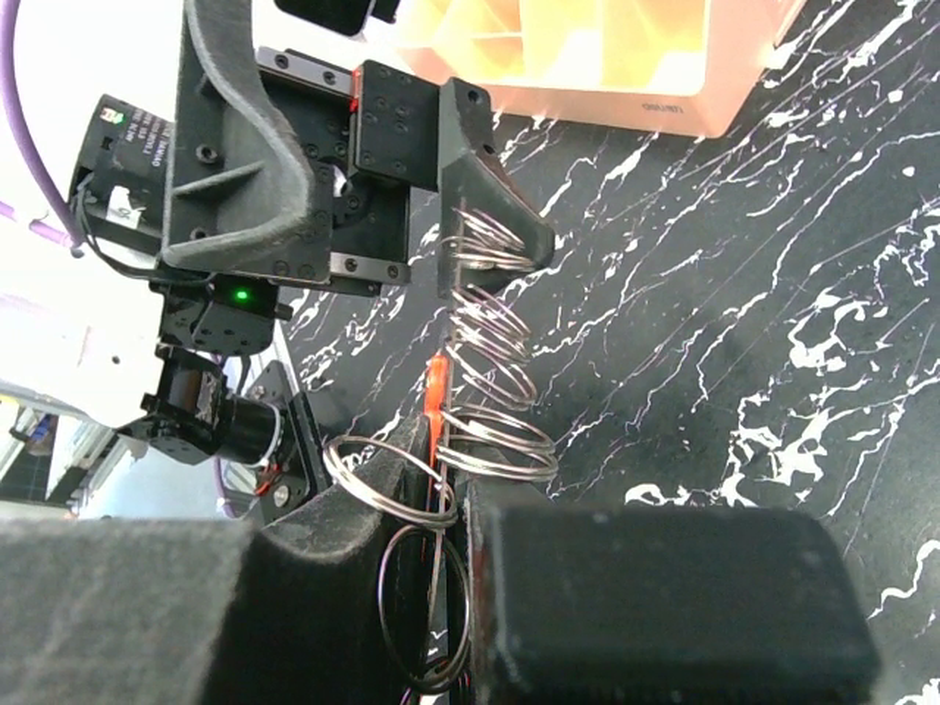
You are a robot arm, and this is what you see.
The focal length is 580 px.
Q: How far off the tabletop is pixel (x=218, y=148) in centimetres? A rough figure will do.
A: Roughly 24 centimetres
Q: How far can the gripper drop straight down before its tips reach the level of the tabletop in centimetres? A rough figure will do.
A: Roughly 19 centimetres
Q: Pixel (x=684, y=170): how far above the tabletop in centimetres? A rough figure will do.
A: Roughly 0 centimetres
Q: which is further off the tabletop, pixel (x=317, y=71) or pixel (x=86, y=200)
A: Pixel (x=86, y=200)
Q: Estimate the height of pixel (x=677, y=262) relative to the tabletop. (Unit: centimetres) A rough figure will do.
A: Roughly 0 centimetres
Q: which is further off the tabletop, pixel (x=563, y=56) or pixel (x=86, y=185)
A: Pixel (x=86, y=185)
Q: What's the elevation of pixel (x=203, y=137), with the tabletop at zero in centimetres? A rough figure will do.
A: Roughly 25 centimetres
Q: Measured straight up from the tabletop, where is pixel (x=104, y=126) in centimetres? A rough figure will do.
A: Roughly 27 centimetres
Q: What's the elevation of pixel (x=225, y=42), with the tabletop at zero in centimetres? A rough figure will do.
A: Roughly 26 centimetres
